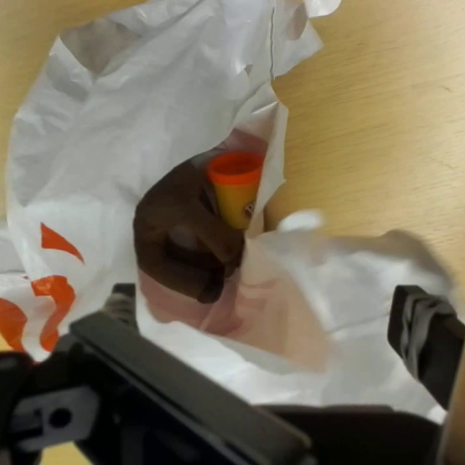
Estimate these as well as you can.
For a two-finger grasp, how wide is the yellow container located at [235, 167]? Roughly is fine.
Looks like 0.04 m.
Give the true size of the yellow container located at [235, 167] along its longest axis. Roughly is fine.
I'd guess 0.06 m.
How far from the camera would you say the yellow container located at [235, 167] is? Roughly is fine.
The camera is 0.39 m from the yellow container located at [235, 167].
